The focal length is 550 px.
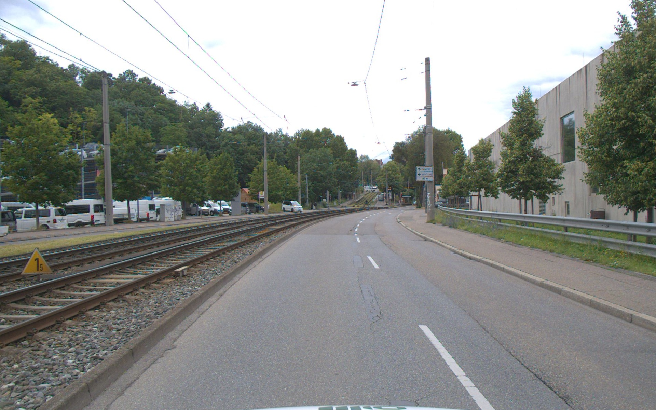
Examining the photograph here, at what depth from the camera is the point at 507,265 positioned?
13.4 m

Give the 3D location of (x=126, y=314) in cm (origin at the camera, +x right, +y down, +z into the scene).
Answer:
(-273, 142, 727)

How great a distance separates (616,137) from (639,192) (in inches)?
60.0

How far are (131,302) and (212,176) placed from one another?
212 feet

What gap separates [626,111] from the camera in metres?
14.5

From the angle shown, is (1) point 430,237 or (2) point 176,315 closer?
(2) point 176,315

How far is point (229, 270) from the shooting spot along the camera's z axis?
11.1 meters

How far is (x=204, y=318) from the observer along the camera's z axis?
23.7 ft

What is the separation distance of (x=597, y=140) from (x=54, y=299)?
13.8m

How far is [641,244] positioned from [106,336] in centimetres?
1432

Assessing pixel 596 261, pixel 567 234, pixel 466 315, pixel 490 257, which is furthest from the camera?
pixel 567 234

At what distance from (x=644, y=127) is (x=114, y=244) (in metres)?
17.4

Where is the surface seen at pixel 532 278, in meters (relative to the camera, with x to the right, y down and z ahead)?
(4.07, 1.50, 11.30)

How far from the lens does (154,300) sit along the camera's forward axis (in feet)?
27.2

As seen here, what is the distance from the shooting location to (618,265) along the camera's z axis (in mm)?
12017

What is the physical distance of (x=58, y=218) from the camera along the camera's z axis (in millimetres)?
41991

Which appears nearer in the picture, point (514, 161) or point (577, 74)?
point (514, 161)

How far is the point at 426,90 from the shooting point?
3894cm

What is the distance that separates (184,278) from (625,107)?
1212 centimetres

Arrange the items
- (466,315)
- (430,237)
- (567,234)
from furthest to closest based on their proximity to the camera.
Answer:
(430,237)
(567,234)
(466,315)

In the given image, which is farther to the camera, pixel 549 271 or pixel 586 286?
pixel 549 271

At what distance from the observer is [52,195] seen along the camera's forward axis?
1425 inches

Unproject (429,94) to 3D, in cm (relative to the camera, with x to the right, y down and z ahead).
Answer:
(682, -722, 3899)
